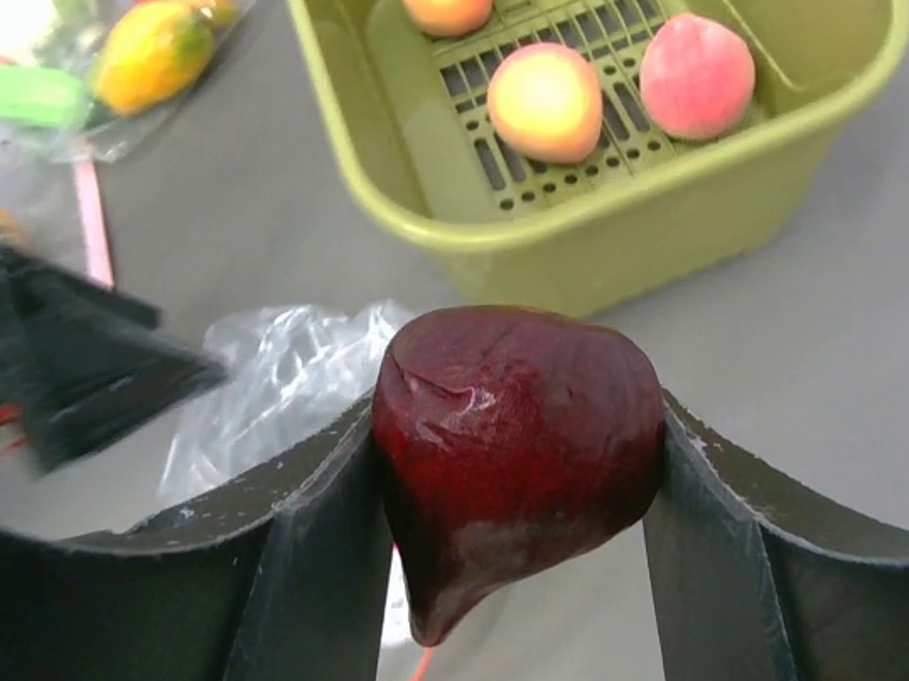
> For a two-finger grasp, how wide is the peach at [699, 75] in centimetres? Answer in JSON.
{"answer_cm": 7.1}
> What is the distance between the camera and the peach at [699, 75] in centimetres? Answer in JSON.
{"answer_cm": 39.8}
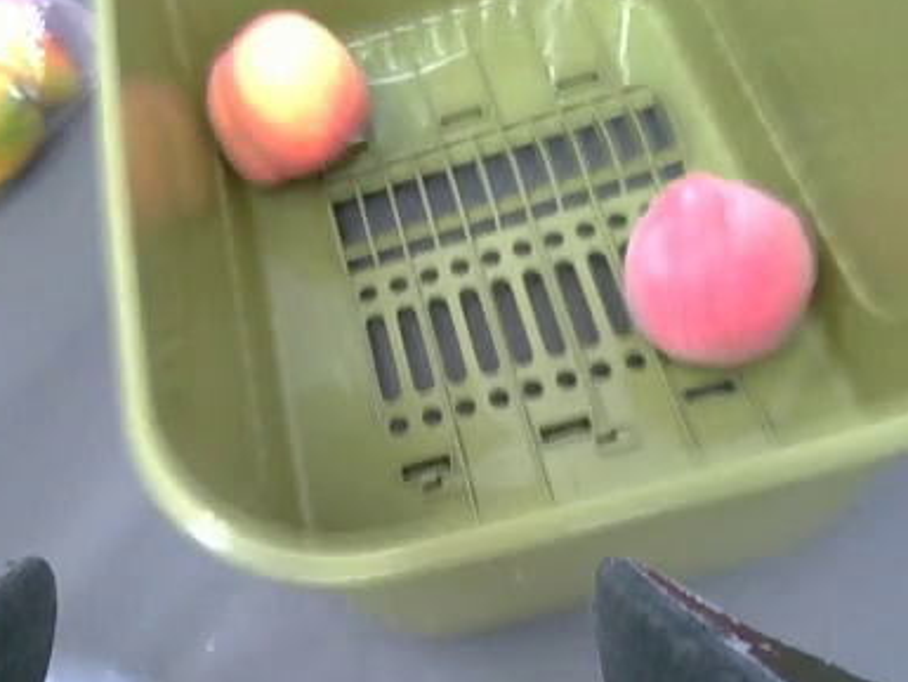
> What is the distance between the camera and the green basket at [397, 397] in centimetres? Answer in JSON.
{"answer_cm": 43.8}
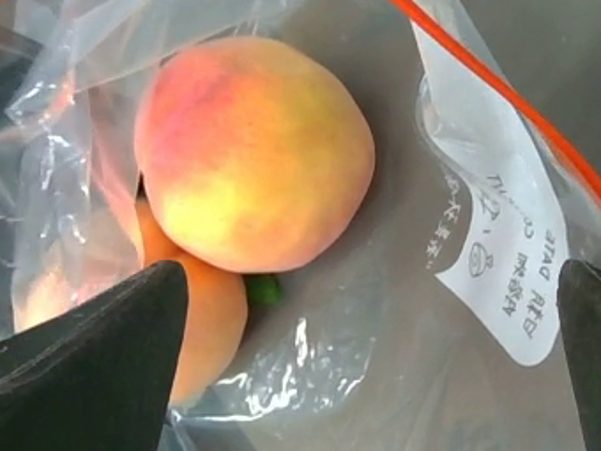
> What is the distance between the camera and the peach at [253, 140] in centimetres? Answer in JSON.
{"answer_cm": 20.6}
